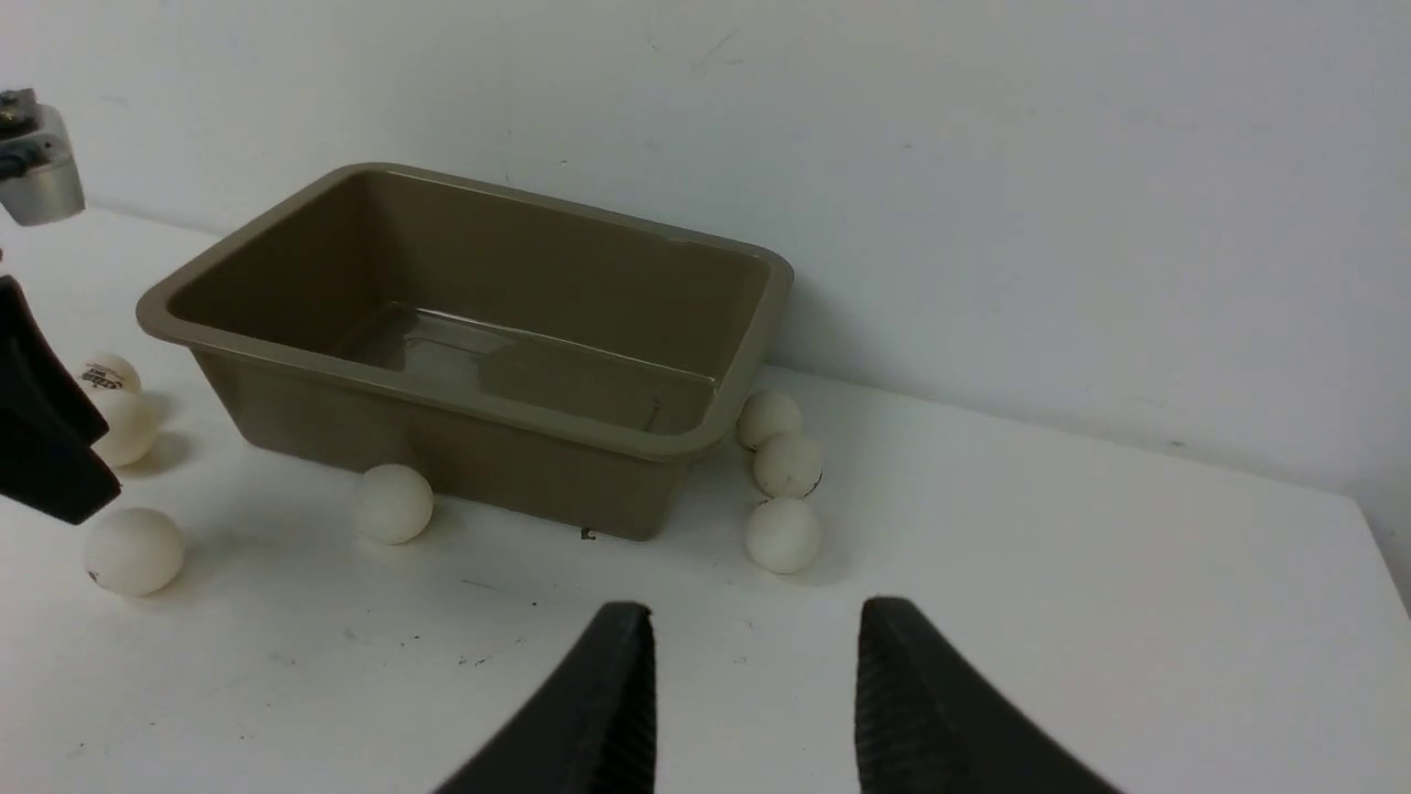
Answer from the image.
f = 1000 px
Need to know how long the bin @ (440, 390) is before moving on. Round it. Reply in plain English. Answer: That's around 0.32 m.
Give me the range from the camera to the bin @ (440, 390). Round it. Reply in plain English. Answer: The bin @ (440, 390) sits about 0.48 m away.
